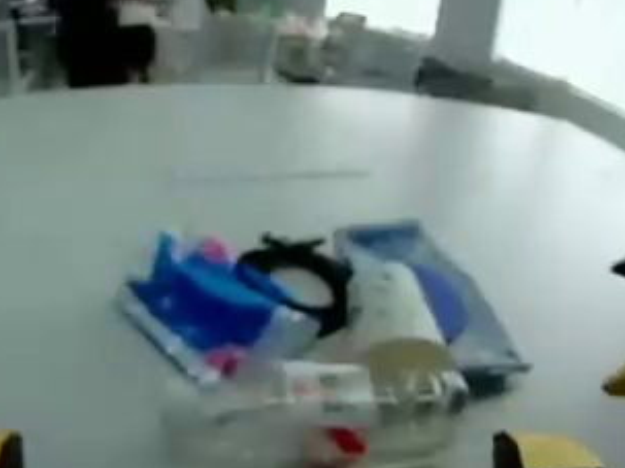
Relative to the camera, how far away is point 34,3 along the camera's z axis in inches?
90.36

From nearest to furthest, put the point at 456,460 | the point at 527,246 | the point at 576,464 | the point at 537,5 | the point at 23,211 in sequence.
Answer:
the point at 576,464 < the point at 456,460 < the point at 23,211 < the point at 527,246 < the point at 537,5

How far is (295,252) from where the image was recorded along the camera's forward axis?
40.5 cm

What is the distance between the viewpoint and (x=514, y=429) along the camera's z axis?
274 millimetres

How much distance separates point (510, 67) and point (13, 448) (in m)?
2.999

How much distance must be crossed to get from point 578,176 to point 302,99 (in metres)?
0.718

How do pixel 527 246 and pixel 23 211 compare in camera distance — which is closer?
pixel 23 211

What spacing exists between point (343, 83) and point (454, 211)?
2.154m

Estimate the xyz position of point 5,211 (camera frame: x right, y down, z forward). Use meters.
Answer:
(-0.343, -0.030, 0.405)

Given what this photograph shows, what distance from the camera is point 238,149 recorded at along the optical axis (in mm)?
657

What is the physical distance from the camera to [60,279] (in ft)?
1.078

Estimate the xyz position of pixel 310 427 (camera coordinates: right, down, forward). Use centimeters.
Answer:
(0.1, 9.8, 20.8)

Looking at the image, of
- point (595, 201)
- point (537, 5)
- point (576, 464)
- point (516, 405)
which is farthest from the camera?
point (537, 5)

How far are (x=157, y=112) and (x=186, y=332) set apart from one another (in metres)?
0.618

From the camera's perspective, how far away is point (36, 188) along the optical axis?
46.1cm

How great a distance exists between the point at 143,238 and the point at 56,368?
0.180 meters

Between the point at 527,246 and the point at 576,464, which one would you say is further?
the point at 527,246

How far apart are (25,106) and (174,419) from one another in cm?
85.8

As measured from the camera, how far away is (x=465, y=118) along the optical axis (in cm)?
121.1

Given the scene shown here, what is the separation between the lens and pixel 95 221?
41.7cm

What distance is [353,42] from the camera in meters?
2.725

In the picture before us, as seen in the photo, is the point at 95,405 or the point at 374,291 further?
the point at 374,291

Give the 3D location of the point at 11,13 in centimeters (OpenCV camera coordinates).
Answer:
(-198.4, -156.1, 218.5)
